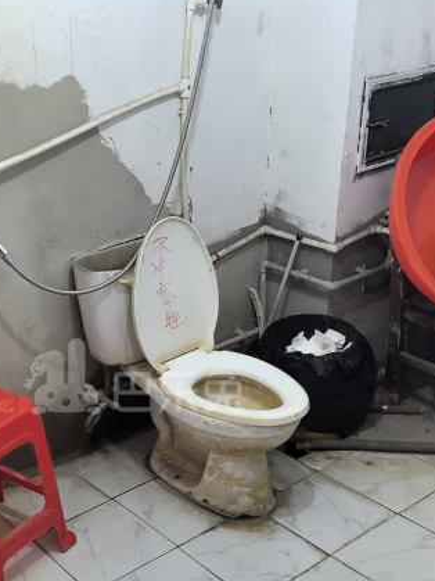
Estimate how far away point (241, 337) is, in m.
3.252
